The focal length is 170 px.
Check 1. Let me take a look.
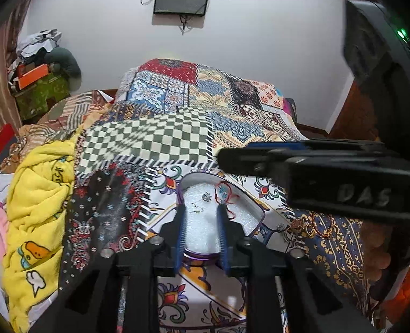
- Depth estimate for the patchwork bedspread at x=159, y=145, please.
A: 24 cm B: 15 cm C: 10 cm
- A
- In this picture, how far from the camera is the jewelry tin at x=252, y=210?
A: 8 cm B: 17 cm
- B
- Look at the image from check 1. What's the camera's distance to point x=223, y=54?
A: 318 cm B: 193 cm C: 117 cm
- C
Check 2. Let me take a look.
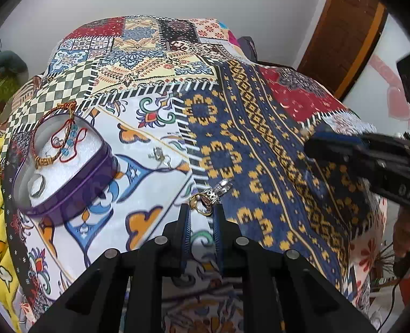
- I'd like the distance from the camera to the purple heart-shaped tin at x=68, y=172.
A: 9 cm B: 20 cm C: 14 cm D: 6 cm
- A
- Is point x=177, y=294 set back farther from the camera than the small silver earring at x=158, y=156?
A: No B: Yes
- A
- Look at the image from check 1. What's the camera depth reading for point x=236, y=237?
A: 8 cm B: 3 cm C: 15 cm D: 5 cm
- A
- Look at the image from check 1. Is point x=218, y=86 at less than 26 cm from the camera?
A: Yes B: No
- B
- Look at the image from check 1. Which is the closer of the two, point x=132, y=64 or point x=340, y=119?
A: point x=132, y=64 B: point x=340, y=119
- A
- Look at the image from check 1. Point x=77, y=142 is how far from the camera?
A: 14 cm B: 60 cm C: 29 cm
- C
